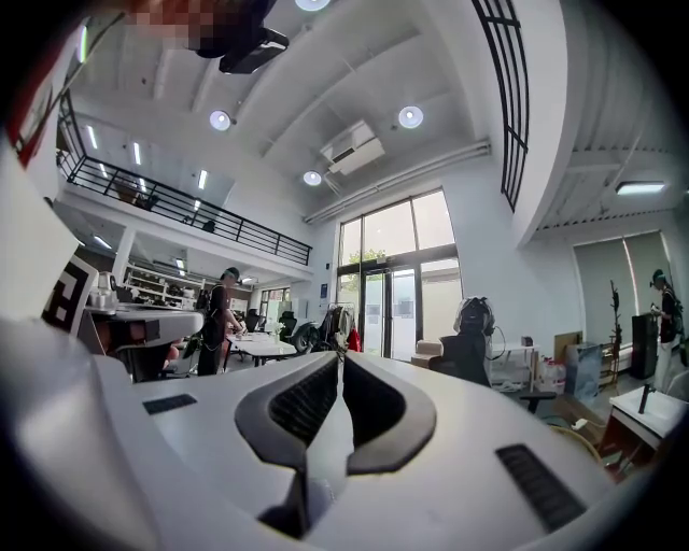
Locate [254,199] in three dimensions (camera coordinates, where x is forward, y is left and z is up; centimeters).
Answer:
(510.6, 321.0, 263.5)

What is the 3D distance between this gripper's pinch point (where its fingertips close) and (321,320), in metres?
5.352

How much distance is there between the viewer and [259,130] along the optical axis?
12.503 feet

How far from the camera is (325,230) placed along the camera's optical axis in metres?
6.151

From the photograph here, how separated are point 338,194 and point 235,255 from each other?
3.959m

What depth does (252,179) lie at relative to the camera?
5.014 m

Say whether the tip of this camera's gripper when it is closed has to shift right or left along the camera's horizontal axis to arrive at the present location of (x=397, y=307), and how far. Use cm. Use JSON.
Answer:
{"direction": "right", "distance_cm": 138.8}

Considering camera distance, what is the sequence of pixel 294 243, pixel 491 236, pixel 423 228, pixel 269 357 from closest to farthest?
pixel 269 357 → pixel 491 236 → pixel 423 228 → pixel 294 243

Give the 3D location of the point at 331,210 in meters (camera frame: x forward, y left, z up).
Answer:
(5.705, 0.477, 2.294)

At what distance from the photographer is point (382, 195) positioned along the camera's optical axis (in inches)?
184.16

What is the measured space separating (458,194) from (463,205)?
34.9cm

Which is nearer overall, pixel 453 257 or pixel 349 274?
pixel 453 257

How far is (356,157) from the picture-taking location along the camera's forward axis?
3.960 m

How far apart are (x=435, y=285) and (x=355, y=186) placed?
4159 mm

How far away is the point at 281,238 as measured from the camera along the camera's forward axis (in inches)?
220.39

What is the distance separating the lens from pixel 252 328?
11.717 feet

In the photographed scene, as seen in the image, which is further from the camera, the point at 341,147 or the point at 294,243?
the point at 294,243

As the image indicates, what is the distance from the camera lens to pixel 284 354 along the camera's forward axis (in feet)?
5.362

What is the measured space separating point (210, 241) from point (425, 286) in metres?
5.580

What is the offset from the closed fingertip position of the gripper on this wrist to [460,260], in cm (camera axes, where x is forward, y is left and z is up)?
(297.8, -253.3, 31.3)

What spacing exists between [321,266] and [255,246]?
7.663 feet

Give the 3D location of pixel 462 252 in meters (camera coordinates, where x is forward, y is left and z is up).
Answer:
(3.082, -2.593, 0.451)

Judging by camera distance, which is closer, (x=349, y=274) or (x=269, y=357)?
(x=269, y=357)

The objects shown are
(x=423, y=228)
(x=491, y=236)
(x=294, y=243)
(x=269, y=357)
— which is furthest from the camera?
(x=294, y=243)

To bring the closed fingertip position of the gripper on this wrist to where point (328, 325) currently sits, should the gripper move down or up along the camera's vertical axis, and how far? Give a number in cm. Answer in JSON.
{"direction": "down", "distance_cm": 150.0}

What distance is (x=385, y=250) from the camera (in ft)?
14.948

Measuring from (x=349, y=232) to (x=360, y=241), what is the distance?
2.300 ft
